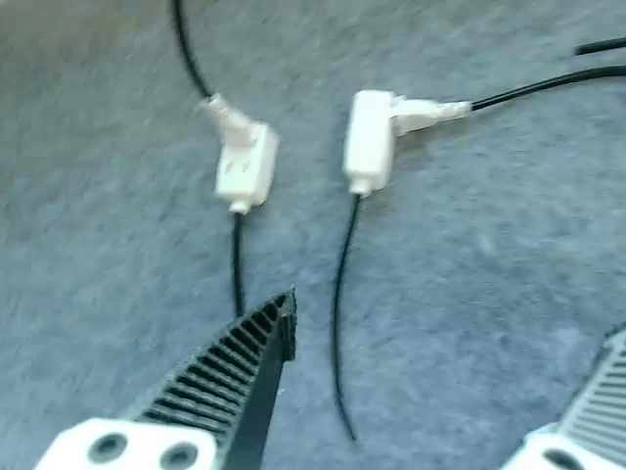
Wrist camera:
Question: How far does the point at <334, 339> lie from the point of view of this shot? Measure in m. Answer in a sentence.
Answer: I'd estimate 0.232 meters.

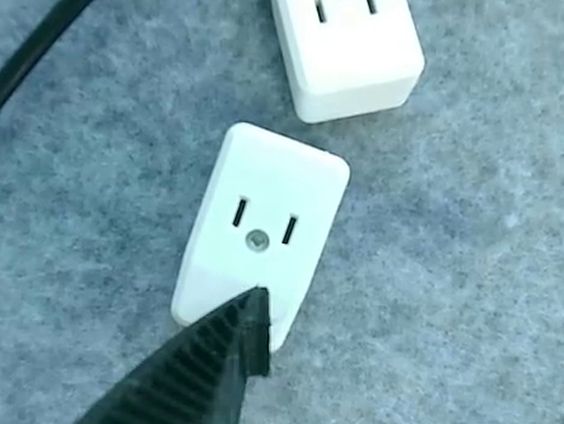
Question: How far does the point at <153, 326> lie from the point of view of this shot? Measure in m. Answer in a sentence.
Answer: I'd estimate 0.149 meters.

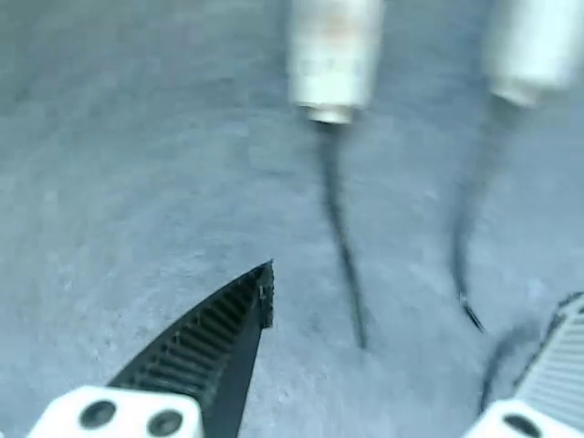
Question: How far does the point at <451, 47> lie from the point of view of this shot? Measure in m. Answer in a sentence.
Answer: I'd estimate 0.187 meters.

